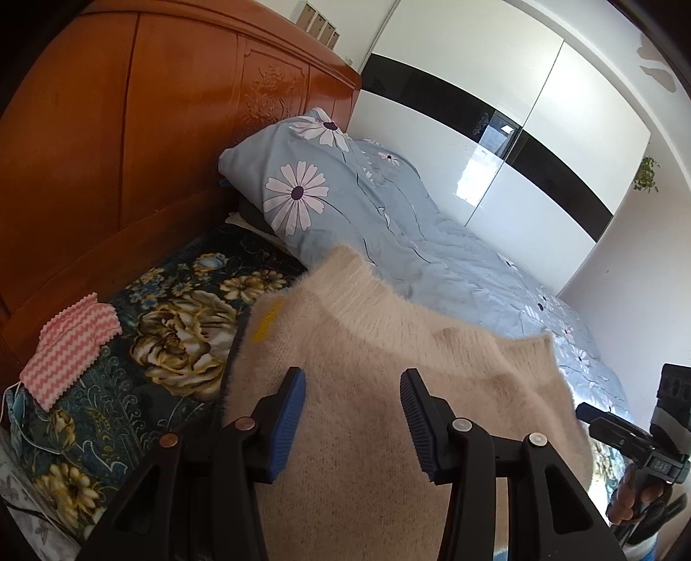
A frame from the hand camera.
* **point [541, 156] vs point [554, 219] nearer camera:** Point [541, 156].
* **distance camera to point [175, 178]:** 395 mm.
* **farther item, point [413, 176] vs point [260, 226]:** Point [413, 176].
